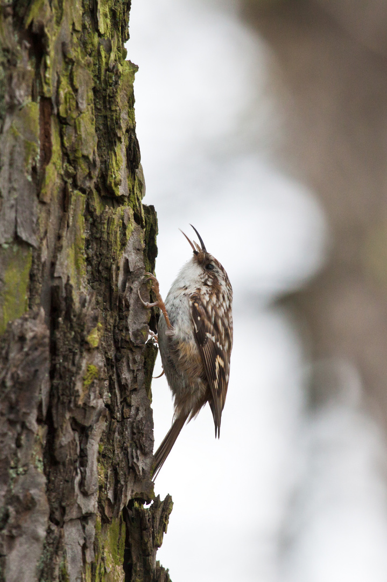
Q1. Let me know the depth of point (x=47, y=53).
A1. Roughly 24.6cm.

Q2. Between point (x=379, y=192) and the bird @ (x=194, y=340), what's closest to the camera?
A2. The bird @ (x=194, y=340) is closer to the camera.

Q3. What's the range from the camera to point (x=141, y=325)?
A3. About 28.2cm.

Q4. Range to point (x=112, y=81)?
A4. The depth is 27.7cm.

